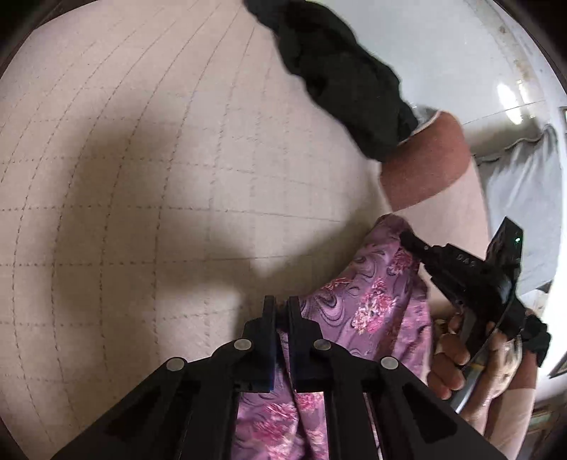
The distance of the purple floral garment at (x=372, y=304) from the spot at (x=223, y=198) is about 0.14 m.
Out of the spot at (x=187, y=257) and the spot at (x=223, y=198), closest to the camera is the spot at (x=187, y=257).
Measured from the camera, the farther of the purple floral garment at (x=372, y=304) and the spot at (x=195, y=275) is the purple floral garment at (x=372, y=304).
The z-distance from the camera to the spot at (x=343, y=231) is 0.23 m.
